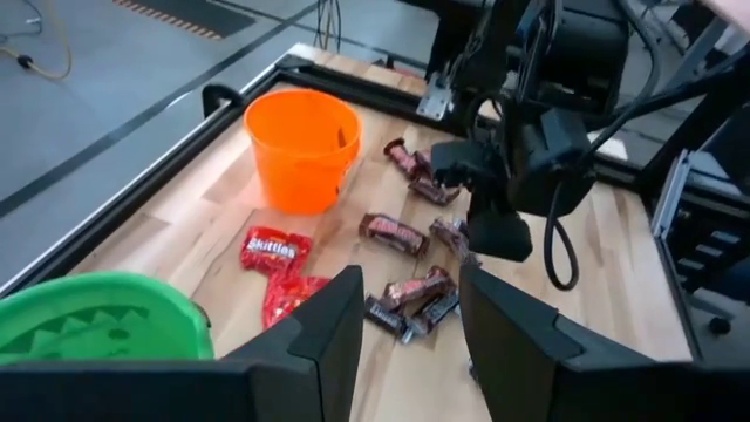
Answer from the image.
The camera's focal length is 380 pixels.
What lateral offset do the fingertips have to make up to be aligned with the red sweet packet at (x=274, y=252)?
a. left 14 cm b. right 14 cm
a
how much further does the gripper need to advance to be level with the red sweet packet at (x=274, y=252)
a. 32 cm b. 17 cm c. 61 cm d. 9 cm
a
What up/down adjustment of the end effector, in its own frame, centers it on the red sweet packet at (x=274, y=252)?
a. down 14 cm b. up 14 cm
a
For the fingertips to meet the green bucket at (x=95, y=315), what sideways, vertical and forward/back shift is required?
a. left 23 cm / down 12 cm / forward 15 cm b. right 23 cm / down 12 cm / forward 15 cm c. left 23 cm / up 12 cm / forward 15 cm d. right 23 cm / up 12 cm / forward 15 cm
a
